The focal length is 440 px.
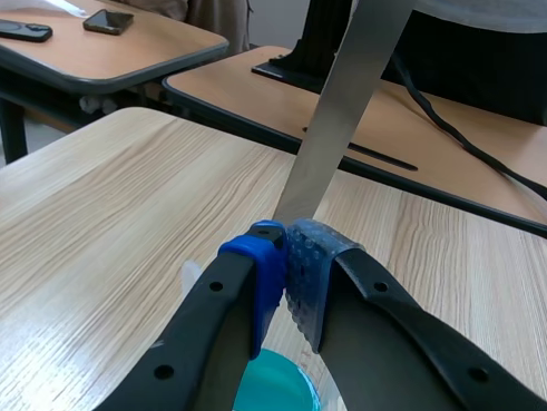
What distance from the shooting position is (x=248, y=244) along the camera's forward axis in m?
0.106

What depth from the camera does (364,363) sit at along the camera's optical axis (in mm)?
88

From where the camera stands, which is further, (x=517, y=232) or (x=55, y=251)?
(x=517, y=232)

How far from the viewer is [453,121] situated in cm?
84.2

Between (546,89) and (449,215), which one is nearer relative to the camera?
(449,215)

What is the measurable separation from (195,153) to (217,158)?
0.098ft

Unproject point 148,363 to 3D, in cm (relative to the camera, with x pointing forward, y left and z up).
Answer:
(6.7, 2.0, -2.5)

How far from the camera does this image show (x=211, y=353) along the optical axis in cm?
7.1

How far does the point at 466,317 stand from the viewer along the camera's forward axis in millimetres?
395

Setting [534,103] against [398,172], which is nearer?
[398,172]

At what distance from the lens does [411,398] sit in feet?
0.238

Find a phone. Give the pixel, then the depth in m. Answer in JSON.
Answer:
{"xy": [108, 21], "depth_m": 0.941}

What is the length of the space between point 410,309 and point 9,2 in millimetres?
1059

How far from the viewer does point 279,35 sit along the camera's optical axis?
8.164 ft

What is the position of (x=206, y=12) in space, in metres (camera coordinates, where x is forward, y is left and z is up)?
(1.209, 0.184, 0.529)

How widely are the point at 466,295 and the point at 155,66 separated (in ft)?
2.180

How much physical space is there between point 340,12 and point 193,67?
314 millimetres

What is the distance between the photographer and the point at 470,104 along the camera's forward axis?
946 mm
